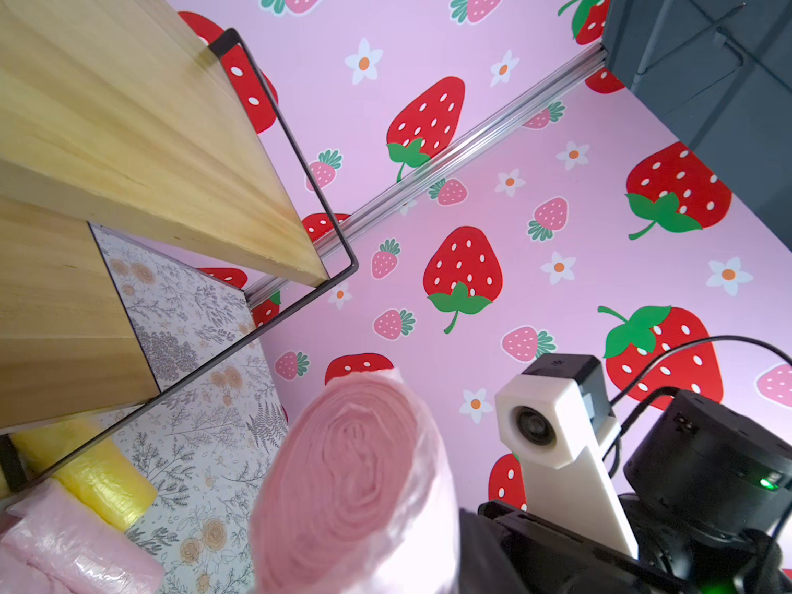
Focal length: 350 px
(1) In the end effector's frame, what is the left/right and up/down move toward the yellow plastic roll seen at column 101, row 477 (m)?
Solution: left by 0.300, down by 0.197
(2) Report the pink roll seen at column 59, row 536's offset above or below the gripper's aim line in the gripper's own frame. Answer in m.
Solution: down by 0.217
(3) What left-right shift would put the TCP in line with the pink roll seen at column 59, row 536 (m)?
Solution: left by 0.312
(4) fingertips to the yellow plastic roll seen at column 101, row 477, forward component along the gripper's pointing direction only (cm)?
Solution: 18.7
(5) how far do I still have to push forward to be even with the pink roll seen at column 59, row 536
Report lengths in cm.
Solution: 14.1
